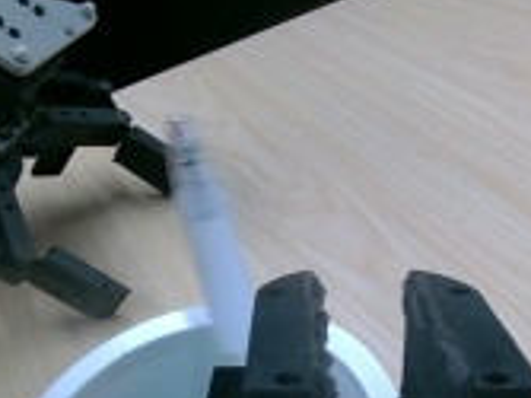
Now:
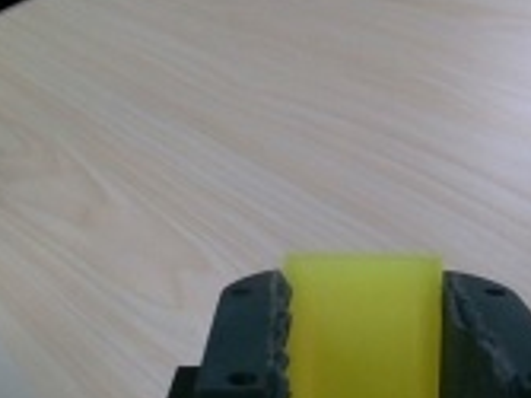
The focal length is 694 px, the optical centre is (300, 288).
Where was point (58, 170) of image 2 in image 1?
[333, 208]
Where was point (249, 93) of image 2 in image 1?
out of view
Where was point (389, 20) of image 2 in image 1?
out of view
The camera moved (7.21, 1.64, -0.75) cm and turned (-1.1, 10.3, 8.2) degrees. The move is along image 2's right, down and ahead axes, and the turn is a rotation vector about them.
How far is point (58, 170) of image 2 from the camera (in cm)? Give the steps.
Match in image 1: (333, 208)
Lens distortion: small
Without the rotation = (333, 208) rotated by (1.1, -10.3, -8.2) degrees = (195, 199)
Shift in x = 195 - 58 = 137 px
Pixels from centre = 195 - 300 = -105 px
Depth = (focal length * move right - pixels from centre * move ahead) / shift = (694 * 7.21 - (-105) * (-0.75)) / 137 = (5003.74 - 78.75) / 137 = 4924.99 / 137 = 35.9 cm
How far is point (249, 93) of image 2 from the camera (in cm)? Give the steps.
Match in image 1: out of view, so can't triangulate
Depth ≈ 38.3 cm
